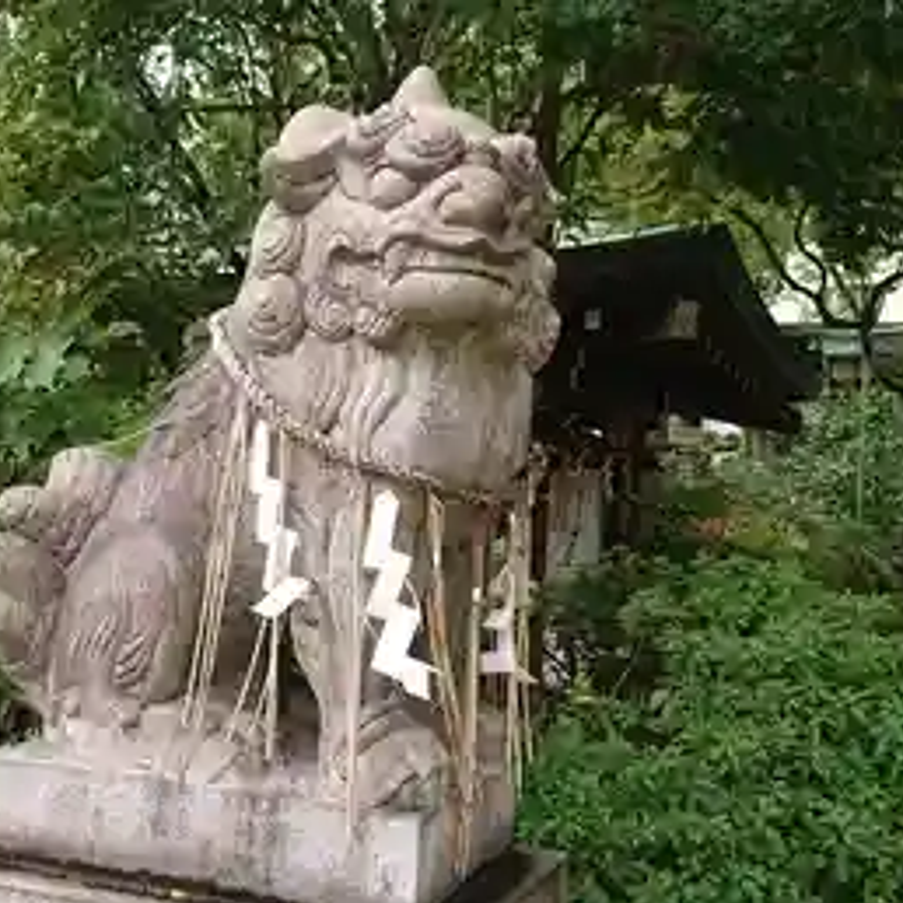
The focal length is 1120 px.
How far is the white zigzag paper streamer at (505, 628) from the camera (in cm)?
216.9
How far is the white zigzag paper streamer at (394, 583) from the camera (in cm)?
185.7
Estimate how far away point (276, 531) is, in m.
1.928
